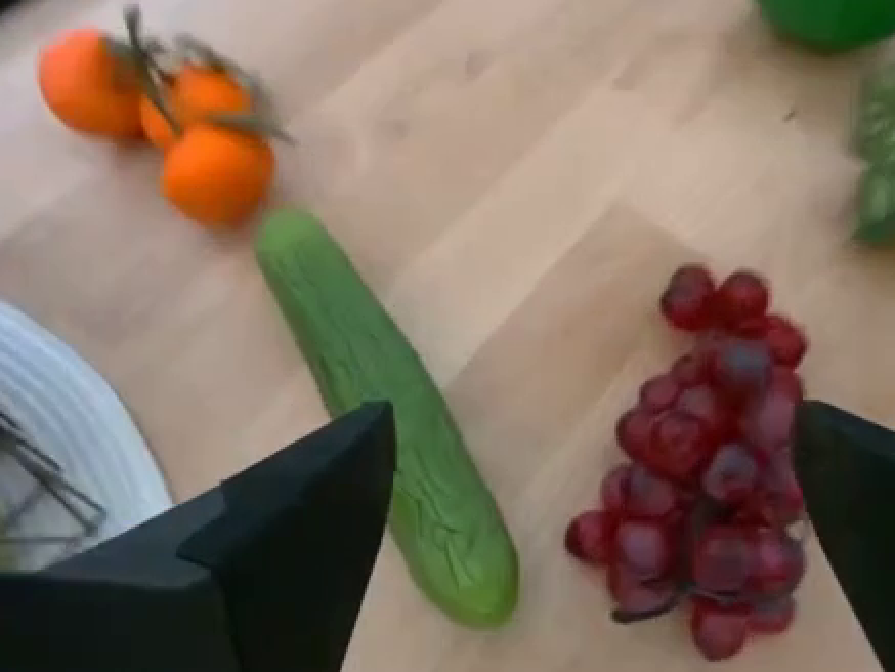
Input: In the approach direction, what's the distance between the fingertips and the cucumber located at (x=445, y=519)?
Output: 6.9 cm
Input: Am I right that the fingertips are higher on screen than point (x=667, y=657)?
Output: yes
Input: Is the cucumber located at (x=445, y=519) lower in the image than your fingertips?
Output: yes
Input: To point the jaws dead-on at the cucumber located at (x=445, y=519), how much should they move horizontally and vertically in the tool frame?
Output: 3.6 cm left / 6.7 cm down
